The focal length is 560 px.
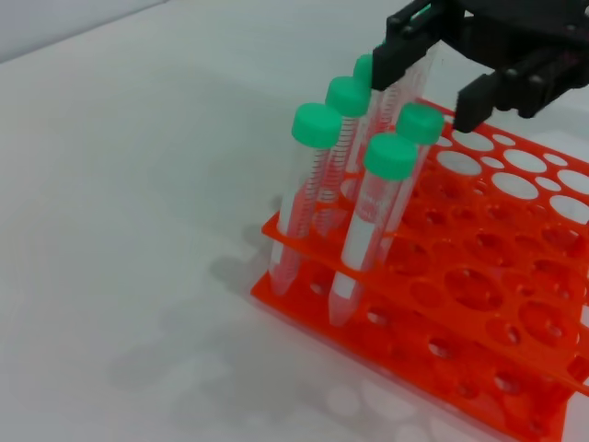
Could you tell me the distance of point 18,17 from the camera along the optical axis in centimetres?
45.7

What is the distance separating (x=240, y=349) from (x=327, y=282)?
0.06m

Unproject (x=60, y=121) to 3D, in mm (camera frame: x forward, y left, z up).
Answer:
(402, 162, 73)

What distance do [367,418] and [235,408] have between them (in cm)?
6.2

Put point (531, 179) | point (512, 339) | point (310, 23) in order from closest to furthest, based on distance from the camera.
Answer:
point (512, 339)
point (531, 179)
point (310, 23)

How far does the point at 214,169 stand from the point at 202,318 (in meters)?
0.13

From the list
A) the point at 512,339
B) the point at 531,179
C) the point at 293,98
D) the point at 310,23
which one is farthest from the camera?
the point at 310,23

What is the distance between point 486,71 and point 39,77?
445 mm

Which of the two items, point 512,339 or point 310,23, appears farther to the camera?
point 310,23

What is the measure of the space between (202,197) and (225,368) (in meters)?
0.13

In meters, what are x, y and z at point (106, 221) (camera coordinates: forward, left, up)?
(0.333, 0.108, 0.001)

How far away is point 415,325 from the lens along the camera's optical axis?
0.982ft

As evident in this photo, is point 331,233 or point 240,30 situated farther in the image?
point 240,30

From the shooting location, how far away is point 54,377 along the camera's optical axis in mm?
252

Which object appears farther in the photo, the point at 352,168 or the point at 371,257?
the point at 352,168

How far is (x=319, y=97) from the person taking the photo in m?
0.50

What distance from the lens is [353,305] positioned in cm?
27.9

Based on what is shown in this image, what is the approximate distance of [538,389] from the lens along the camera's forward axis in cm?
27.9

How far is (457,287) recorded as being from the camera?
11.40 inches

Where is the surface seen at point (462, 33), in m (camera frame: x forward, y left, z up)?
(0.270, -0.083, 0.091)

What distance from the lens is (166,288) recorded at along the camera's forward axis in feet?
0.99

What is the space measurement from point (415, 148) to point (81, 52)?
36.3 cm

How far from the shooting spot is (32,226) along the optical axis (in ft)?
1.05
